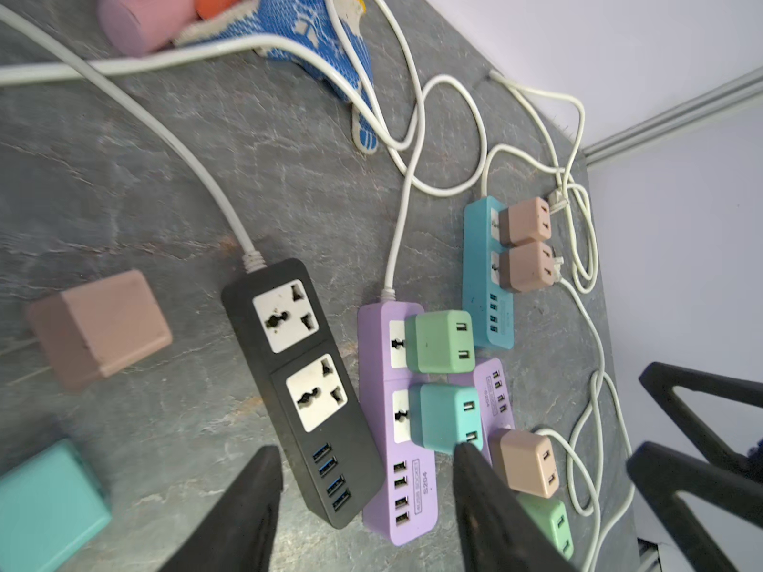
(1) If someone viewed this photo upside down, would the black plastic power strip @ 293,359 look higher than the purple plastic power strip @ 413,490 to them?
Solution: no
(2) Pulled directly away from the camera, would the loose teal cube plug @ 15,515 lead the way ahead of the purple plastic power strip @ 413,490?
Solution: no
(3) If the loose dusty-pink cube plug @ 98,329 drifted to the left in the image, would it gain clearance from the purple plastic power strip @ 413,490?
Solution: yes
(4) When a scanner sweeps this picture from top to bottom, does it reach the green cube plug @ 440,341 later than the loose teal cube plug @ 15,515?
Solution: no
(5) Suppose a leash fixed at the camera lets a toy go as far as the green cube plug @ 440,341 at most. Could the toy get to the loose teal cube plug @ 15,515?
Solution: yes
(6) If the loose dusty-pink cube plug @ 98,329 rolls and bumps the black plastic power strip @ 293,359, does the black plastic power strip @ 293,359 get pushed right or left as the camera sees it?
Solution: right
